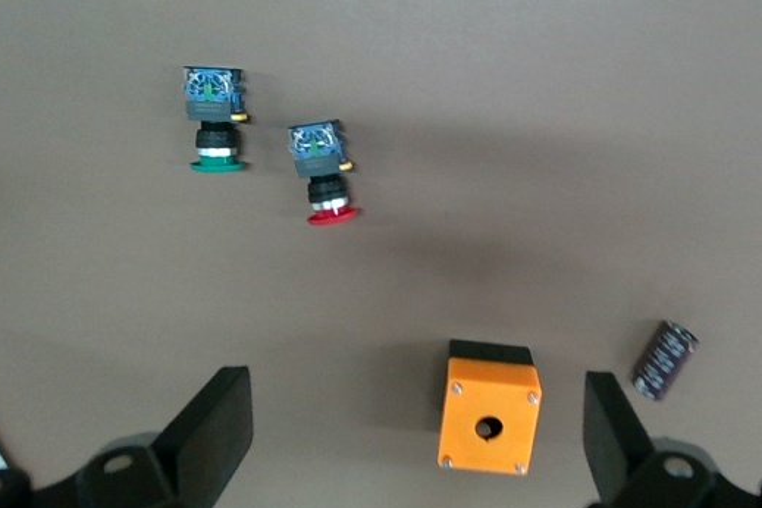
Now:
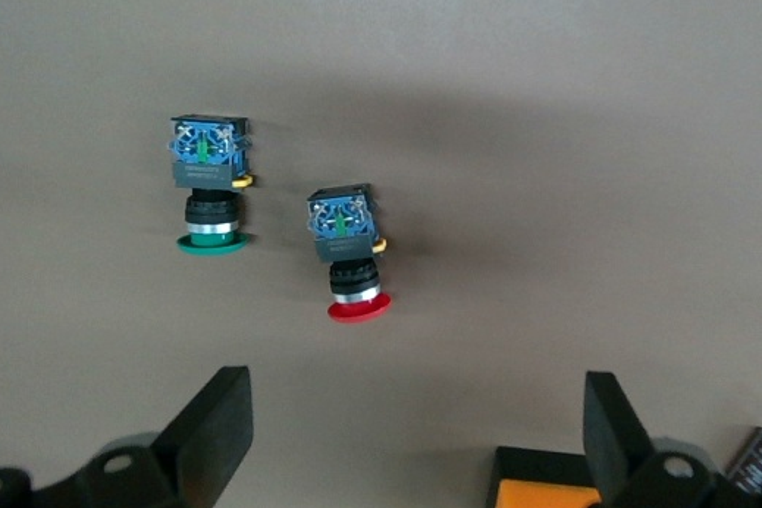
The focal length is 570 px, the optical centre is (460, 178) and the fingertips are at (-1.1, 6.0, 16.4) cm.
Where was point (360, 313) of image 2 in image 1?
[330, 217]
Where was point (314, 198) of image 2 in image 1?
[294, 127]
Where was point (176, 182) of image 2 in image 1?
[189, 116]
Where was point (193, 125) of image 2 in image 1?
[200, 72]
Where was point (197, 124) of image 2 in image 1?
[204, 70]
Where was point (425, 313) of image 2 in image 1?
[384, 224]
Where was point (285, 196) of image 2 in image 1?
[273, 131]
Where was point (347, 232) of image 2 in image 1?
[320, 153]
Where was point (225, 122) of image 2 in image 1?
[225, 70]
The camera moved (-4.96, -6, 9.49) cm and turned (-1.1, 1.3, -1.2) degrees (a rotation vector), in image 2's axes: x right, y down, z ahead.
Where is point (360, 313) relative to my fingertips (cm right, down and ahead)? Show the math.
Same point in image 1: (330, 217)
Lens distortion: small
Corrected for the turn = (330, 217) rotated by (1.1, -1.3, 1.2) degrees = (316, 203)
Disparity in y = 203 − 313 = -110 px
Pixels from centre = 203 − 178 = 25 px
Depth = (focal length × move down − pixels from centre × move ahead) / disparity = (570 × (-6) − 25 × 9.49) / (-110) = (-3420 − 237.25) / (-110) = -3657.25 / (-110) = 33.2 cm
Right of the camera = (x − centre x) × depth / focal length = (360 − 460) × 33.2 / 570 = -5.8 cm
Down from the camera = (y − centre y) × depth / focal length = (313 − 178) × 33.2 / 570 = 7.9 cm
From the fingertips = (right, down, depth) − fingertips = (-5.8, 7.9, 33.2) − (-1.1, 6.0, 16.4) = (-4.7, 1.9, 16.8) cm
Between the fingers? no
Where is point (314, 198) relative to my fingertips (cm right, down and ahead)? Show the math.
Same point in image 1: (294, 127)
Lens distortion: small
Corrected for the turn = (294, 127) rotated by (1.1, -1.3, 1.2) degrees = (281, 112)
Disparity in y = 112 − 198 = -86 px
Pixels from centre = 112 − 178 = -66 px
Depth = (focal length × move down − pixels from centre × move ahead) / disparity = (570 × (-6) − (-66) × 9.49) / (-86) = (-3420 − (-626.34)) / (-86) = -2793.66 / (-86) = 32.5 cm
Right of the camera = (x − centre x) × depth / focal length = (314 − 460) × 32.5 / 570 = -8.3 cm
Down from the camera = (y − centre y) × depth / focal length = (198 − 178) × 32.5 / 570 = 1.1 cm
From the fingertips = (right, down, depth) − fingertips = (-8.3, 1.1, 32.5) − (-1.1, 6.0, 16.4) = (-7.2, -4.9, 16.1) cm
Between the fingers? no
